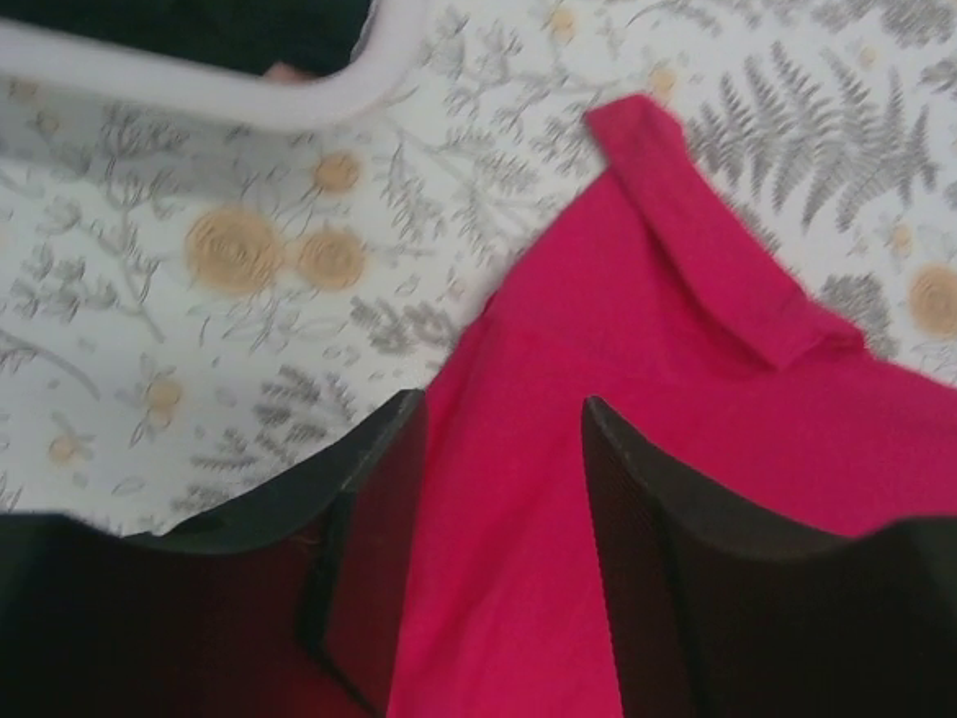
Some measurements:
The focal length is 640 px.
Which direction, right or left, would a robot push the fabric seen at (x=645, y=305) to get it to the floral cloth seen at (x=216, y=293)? Left.
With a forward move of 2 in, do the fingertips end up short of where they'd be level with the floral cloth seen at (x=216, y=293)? Yes.
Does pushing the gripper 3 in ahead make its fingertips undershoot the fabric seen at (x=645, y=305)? Yes.
